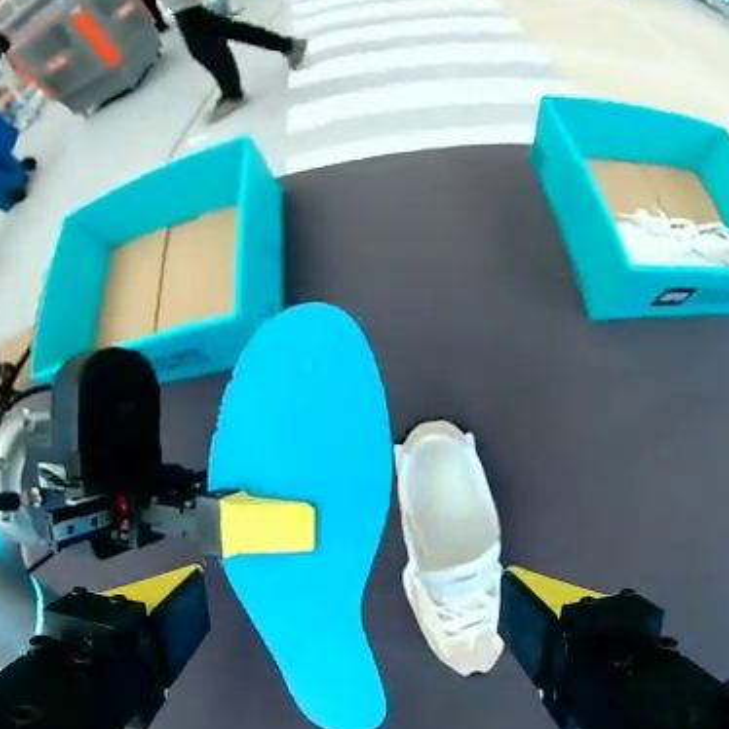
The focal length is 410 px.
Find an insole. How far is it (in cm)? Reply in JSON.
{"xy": [299, 472], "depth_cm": 17.8}
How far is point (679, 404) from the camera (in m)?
0.421
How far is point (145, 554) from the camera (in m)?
0.536
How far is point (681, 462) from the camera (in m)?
0.410
